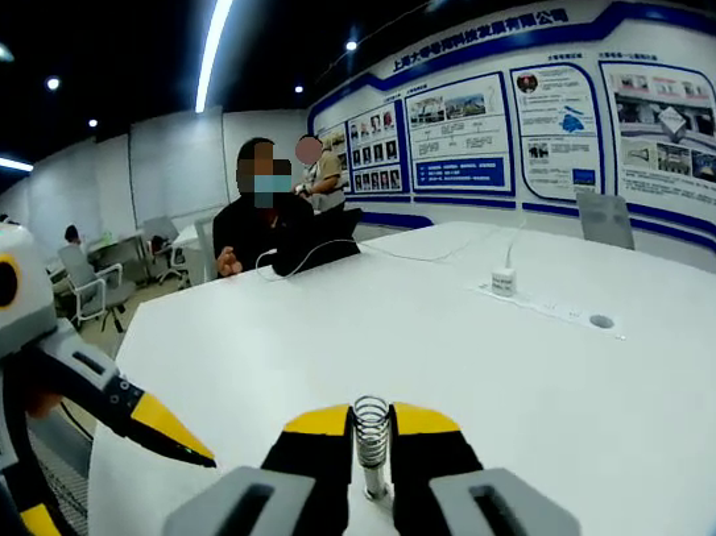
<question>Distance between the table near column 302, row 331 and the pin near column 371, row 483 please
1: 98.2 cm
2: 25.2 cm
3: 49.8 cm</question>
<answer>2</answer>
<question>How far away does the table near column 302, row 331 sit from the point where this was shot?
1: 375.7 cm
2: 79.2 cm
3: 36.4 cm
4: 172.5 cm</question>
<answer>3</answer>
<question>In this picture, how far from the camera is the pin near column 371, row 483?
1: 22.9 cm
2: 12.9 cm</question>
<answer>2</answer>
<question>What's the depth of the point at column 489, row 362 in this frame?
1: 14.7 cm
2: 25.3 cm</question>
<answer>2</answer>
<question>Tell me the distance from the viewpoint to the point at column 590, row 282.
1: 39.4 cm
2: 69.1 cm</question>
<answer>1</answer>
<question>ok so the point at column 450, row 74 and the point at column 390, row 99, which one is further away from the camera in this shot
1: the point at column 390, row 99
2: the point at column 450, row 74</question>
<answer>1</answer>
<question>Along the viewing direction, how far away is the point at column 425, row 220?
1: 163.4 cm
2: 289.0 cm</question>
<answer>2</answer>
